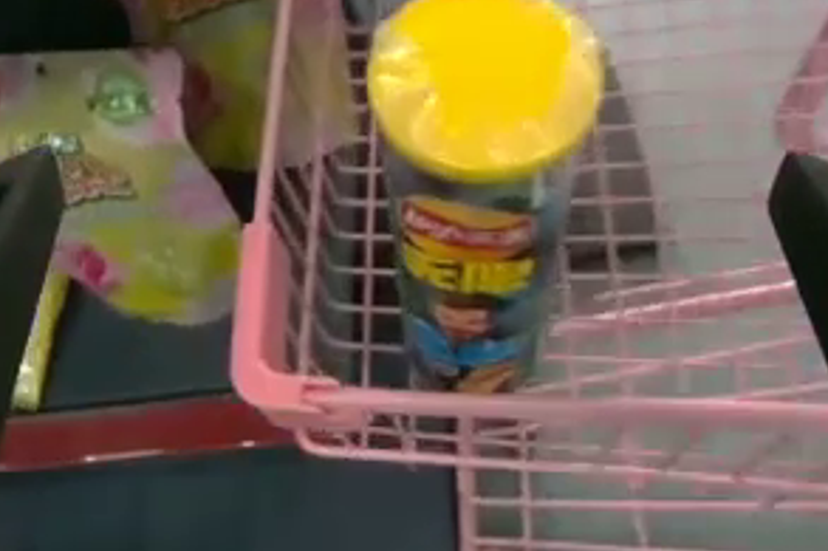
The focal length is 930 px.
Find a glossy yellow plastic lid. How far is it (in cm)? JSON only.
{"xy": [487, 57], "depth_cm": 26.9}
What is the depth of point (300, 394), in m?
0.33
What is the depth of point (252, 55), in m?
0.59
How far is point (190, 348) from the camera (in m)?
0.60
